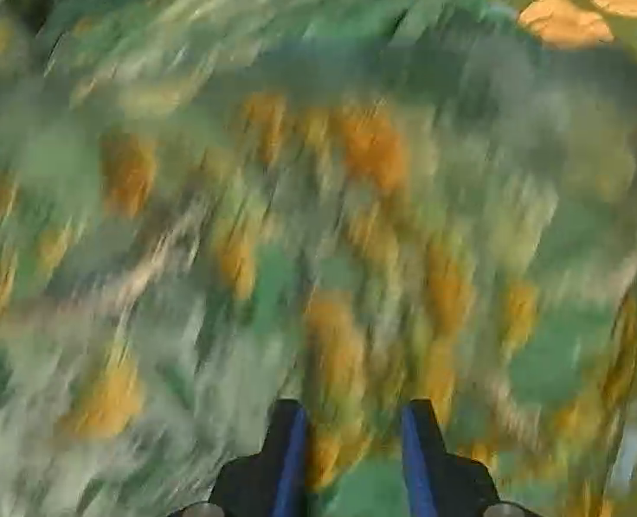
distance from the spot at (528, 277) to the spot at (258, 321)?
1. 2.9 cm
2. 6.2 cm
2. 6.2 cm

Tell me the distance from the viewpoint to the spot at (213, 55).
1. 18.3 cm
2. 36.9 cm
1. 18.3 cm

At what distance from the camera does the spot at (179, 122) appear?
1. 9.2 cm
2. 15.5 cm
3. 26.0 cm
2. 15.5 cm

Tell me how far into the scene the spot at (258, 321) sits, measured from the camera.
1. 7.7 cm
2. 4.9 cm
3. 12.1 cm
3. 12.1 cm

